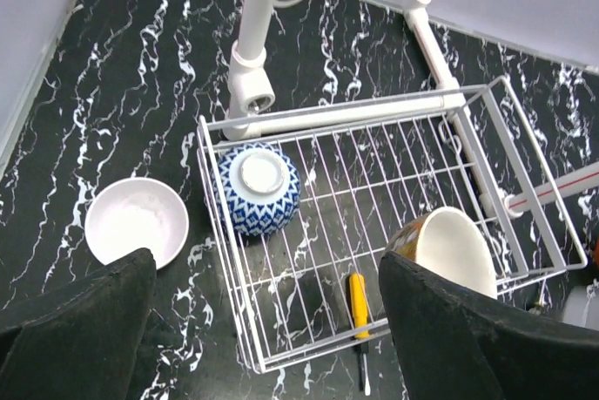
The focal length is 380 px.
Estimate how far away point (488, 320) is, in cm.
7.8
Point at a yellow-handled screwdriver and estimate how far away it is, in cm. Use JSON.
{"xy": [359, 307], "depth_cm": 48.2}
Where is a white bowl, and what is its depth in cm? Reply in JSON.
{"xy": [136, 215], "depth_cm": 45.7}
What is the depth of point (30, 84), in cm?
49.0
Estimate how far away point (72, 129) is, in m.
0.486
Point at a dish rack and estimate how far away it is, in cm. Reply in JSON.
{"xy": [387, 167], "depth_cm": 56.8}
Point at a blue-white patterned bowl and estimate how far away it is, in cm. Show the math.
Position in the image: (259, 174)
Edge pixels: (251, 143), (273, 231)
Apparent span = sqrt((273 - 251)^2 + (231 - 143)^2) = 91 px
Actual span: about 10.4 cm
Distance from the camera = focal length * actual span / apparent span = 380 * 10.4 / 91 = 43.4 cm
